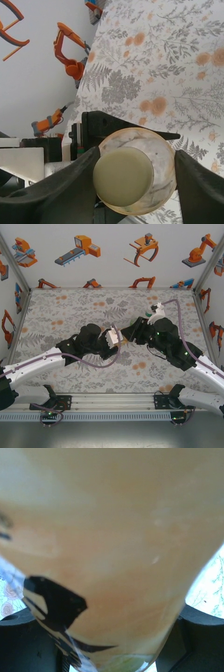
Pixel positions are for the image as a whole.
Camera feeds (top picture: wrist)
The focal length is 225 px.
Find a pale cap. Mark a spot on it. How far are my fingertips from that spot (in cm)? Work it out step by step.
Where the fingertips would meet: pixel (136, 153), depth ~ 14.9 cm
Pale cap: pixel (122, 176), depth ~ 11.1 cm
Ahead = object depth - fingertip depth = 11.1 - 14.9 = -3.8 cm
Right of the fingertips ~ -0.7 cm
Down from the fingertips ~ 0.7 cm
Straight-line distance = sqrt(ahead**2 + right**2 + down**2) = sqrt((-3.8)**2 + (-0.7)**2 + 0.7**2) = 3.9 cm
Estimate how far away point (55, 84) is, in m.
0.788
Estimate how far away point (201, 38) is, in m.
0.492
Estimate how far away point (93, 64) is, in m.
0.750
